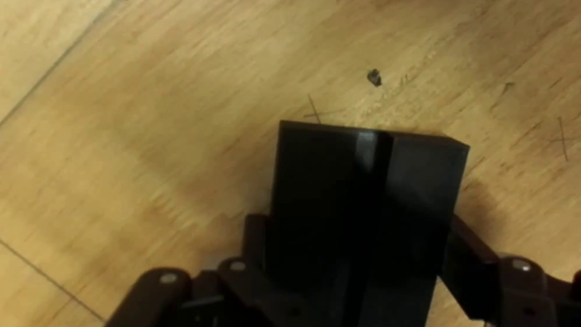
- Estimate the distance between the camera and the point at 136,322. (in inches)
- Maybe 3.7 in.
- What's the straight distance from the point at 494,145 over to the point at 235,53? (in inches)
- Straight line: 3.9 in.
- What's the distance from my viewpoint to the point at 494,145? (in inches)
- It's 6.4 in away.
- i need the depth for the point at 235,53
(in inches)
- Estimated at 5.8 in.
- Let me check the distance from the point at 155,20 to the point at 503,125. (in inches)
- Just about 5.0 in.
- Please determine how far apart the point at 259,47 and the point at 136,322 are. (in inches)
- About 3.8 in apart.
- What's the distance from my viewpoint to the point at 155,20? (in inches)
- The camera is 5.6 in from the point at 155,20.
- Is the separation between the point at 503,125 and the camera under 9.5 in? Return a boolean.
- true
